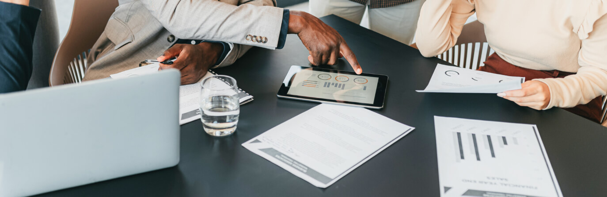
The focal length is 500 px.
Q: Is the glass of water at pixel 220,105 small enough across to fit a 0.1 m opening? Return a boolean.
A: True
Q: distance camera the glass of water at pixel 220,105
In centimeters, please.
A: Estimated at 90.2 cm.
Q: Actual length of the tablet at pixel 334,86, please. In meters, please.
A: I make the tablet at pixel 334,86 about 0.223 m.
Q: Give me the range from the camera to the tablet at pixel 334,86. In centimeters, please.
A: 108.4 cm or so.
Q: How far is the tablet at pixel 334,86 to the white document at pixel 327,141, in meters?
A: They're about 0.221 m apart.
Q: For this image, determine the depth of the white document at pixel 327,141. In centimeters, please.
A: 89.1 cm from the camera.
